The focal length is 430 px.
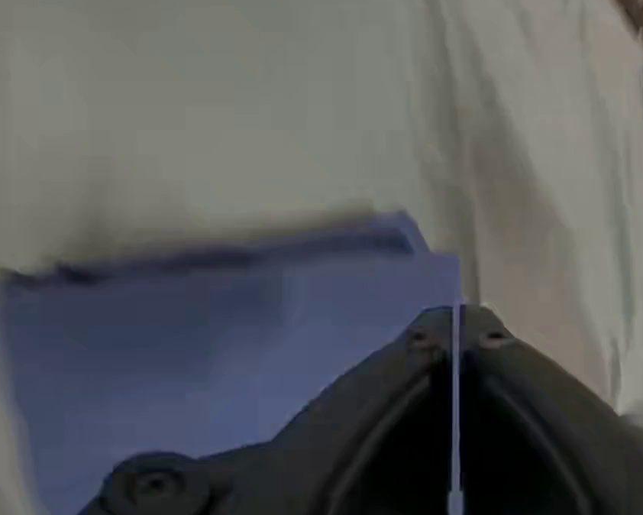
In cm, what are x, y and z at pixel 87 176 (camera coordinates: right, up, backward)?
(-12.7, 3.4, -21.6)

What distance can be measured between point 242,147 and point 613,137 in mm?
409

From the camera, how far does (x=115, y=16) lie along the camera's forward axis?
0.23 meters

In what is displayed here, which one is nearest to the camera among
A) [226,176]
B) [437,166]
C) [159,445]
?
[159,445]

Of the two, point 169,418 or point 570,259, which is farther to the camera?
point 570,259

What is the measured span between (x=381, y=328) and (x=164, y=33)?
220 mm

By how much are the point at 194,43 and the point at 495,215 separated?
0.24 m

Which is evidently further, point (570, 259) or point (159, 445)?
point (570, 259)

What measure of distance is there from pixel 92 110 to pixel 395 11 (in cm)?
25.0

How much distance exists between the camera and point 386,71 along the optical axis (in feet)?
0.99

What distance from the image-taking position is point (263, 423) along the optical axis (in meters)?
0.21

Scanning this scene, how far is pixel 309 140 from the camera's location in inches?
10.50

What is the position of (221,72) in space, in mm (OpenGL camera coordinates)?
(-67, 109, -253)

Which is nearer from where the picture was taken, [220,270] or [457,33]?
[220,270]

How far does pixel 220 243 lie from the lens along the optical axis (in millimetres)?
235

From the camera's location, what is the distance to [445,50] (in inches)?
12.93

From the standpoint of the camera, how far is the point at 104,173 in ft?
0.72

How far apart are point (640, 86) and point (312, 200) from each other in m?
0.55

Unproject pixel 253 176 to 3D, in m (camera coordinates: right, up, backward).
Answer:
(-0.040, 0.045, -0.250)

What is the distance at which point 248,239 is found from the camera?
0.24 meters

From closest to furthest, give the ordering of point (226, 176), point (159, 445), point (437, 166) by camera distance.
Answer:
point (159, 445), point (226, 176), point (437, 166)

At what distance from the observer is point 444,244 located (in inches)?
11.20

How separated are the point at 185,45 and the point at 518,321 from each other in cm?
29.0
